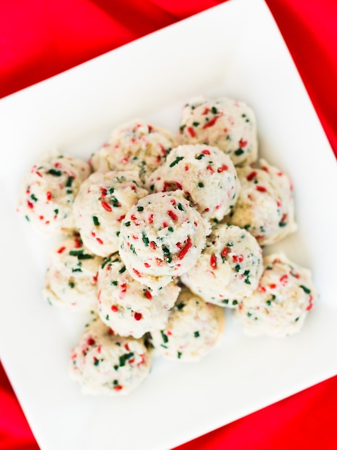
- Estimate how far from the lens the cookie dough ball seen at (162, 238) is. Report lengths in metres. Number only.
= 0.274
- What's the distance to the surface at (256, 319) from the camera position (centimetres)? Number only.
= 33.2
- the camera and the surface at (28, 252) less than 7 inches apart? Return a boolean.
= false
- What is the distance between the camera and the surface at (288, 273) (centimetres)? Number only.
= 33.1
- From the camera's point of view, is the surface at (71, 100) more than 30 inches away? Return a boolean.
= false
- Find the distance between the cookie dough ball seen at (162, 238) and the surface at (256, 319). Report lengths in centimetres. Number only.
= 8.5
